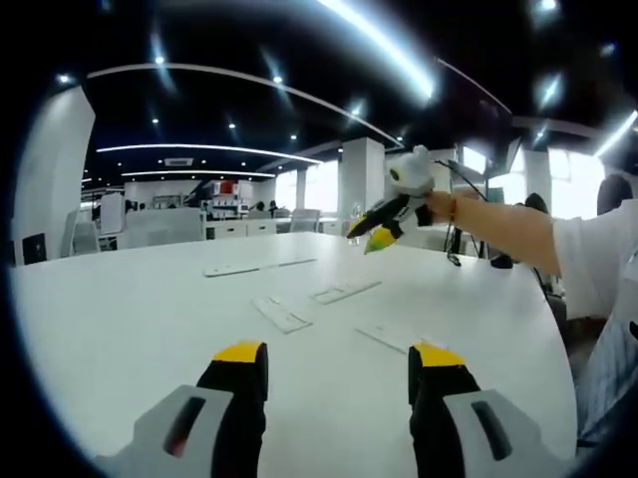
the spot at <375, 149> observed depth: 432 centimeters
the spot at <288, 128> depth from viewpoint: 391 centimeters
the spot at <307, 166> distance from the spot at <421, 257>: 573 centimeters
